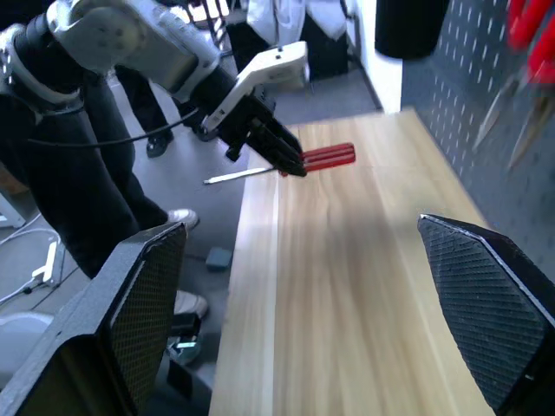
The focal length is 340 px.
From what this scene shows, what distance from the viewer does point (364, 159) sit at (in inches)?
19.46

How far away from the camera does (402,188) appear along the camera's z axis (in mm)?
431

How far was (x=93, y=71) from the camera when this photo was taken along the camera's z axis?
0.996 ft

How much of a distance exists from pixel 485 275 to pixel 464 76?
15.56 inches

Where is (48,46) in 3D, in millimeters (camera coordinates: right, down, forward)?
(-191, -137, 287)

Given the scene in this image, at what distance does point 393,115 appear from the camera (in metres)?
0.57

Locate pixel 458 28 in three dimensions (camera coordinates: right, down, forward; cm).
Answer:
(20.6, -20.0, 37.8)

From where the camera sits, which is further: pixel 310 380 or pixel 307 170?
pixel 307 170

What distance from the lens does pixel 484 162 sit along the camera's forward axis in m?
0.37

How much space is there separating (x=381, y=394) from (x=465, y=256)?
0.23 meters

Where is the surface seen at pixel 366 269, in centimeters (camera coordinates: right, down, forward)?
(9.5, 6.4, 35.0)

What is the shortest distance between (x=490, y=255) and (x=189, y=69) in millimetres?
301

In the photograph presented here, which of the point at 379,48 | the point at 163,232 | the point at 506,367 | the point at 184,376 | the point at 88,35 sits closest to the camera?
the point at 506,367

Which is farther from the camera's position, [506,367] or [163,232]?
[163,232]

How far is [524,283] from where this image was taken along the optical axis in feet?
0.21

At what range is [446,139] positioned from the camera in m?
0.47

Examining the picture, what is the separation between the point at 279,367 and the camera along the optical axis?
291 mm

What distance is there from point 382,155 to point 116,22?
36.8 cm

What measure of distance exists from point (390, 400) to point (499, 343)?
0.743 ft

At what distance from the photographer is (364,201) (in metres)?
0.43

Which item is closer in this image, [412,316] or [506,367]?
[506,367]

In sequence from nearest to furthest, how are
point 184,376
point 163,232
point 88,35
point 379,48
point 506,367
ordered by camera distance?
point 506,367, point 163,232, point 88,35, point 379,48, point 184,376

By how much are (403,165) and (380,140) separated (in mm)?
73
